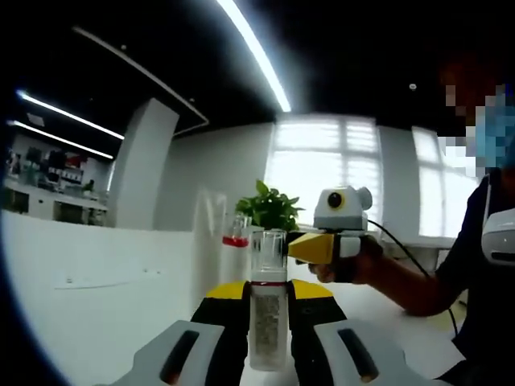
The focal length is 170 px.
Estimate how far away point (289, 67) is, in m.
1.74
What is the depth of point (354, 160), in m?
2.22
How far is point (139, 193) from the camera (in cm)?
205.1
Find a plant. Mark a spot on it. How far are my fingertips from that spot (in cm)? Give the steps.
Where the fingertips would meet: at (262, 268), depth: about 12.4 cm
Plant: at (270, 209), depth: about 88.1 cm
Ahead = object depth - fingertip depth = 88.1 - 12.4 = 75.7 cm
Right of the fingertips: about 2.9 cm
Down from the fingertips: about -1.6 cm
Straight-line distance = sqrt(ahead^2 + right^2 + down^2) = sqrt(75.7^2 + 2.9^2 + (-1.6)^2) = 75.8 cm
